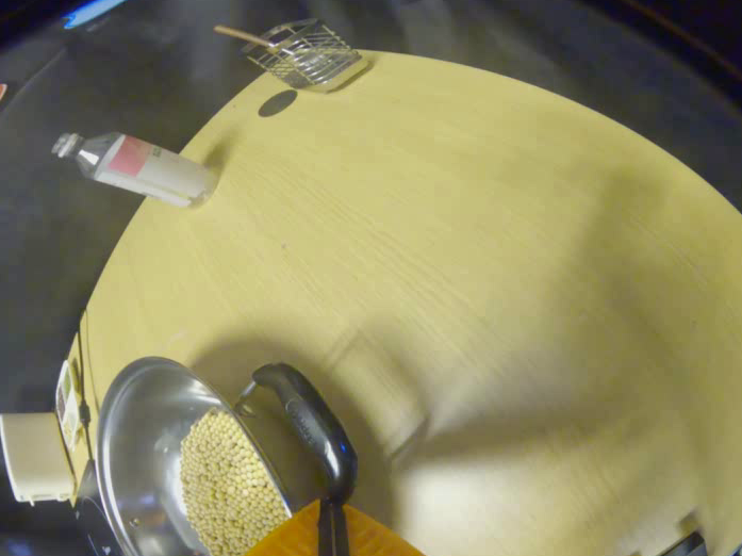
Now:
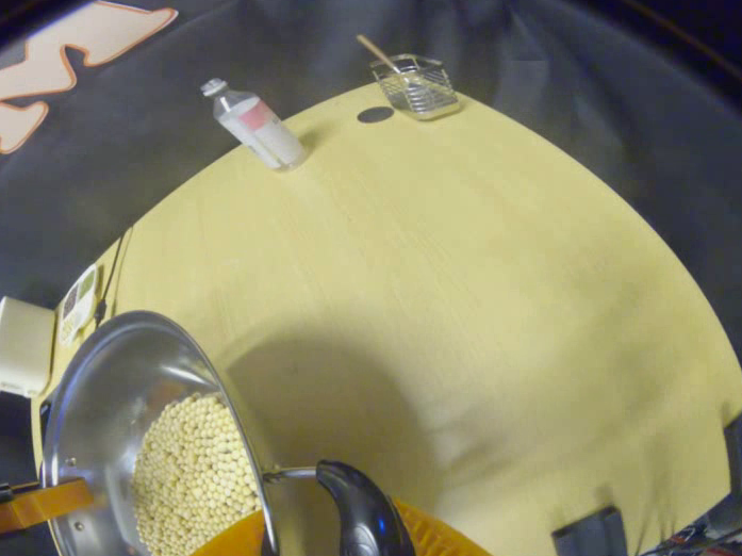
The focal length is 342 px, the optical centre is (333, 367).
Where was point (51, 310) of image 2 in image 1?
[50, 413]
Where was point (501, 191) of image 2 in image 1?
[468, 147]
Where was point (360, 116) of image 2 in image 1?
[261, 111]
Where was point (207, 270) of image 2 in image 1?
[161, 348]
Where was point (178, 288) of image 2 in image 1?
hidden
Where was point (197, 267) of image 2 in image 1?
[152, 347]
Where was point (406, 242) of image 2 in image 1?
[368, 258]
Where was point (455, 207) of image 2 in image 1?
[415, 187]
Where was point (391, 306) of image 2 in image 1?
[379, 359]
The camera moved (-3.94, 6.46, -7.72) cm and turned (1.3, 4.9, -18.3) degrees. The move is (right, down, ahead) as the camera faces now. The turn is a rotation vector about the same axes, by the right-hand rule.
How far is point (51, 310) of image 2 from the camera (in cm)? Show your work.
Match in image 1: (50, 413)
Lens distortion: too large to triangulate
Depth by eye ≈ 63.1 cm
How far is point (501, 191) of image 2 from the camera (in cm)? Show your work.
Match in image 1: (468, 147)
Lens distortion: too large to triangulate
Depth by eye ≈ 26.4 cm
